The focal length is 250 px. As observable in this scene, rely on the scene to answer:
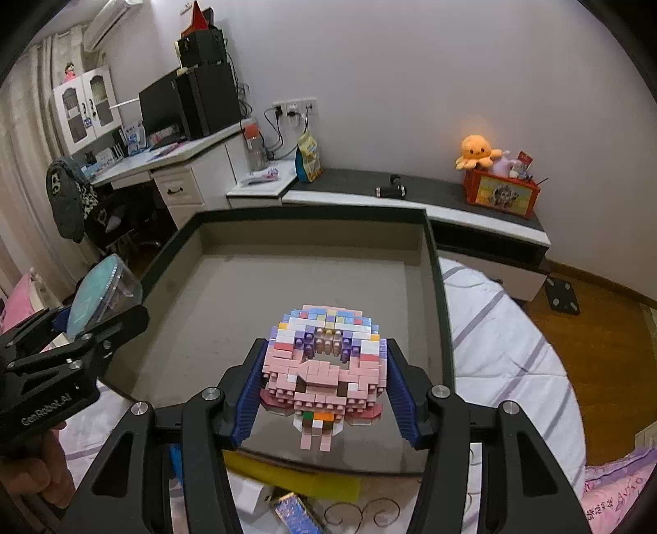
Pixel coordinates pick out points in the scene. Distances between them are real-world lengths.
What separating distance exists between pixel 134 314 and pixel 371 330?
0.134 m

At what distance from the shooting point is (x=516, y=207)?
0.808 metres

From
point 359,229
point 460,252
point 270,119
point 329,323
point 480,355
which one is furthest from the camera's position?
point 270,119

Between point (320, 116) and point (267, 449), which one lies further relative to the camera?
point (320, 116)

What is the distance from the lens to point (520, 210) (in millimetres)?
807

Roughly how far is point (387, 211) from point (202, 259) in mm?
235

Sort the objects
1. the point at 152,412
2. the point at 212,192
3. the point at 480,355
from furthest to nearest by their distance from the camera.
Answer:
the point at 212,192
the point at 480,355
the point at 152,412

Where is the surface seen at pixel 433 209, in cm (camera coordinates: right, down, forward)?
(42.4, -27.9, 88.6)

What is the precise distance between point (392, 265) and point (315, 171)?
3.446 ft

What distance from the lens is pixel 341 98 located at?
95.6 centimetres

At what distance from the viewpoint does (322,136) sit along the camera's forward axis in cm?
113.2

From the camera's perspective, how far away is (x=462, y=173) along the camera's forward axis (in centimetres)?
100.3

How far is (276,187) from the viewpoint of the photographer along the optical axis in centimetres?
106.6

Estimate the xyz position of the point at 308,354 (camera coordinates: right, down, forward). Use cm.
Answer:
(-0.7, 3.3, 11.1)

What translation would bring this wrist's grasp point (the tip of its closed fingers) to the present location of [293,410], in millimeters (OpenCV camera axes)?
(-13, 17, -35)

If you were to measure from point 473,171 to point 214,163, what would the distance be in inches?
43.80

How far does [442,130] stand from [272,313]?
1.134m

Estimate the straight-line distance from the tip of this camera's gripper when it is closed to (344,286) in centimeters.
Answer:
12.6

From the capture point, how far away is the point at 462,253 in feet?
2.928

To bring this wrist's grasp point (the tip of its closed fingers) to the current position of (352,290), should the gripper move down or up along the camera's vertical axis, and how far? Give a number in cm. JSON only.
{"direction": "up", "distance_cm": 2.8}

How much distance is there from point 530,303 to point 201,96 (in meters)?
1.871

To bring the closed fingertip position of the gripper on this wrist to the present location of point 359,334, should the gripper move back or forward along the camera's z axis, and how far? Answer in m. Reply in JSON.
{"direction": "back", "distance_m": 0.023}

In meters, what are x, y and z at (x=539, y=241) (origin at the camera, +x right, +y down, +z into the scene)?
(0.847, -0.158, 0.716)

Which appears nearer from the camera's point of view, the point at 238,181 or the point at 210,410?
the point at 210,410

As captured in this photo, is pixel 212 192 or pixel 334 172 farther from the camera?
pixel 334 172

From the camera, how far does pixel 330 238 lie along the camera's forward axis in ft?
0.912

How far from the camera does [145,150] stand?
133.4 cm
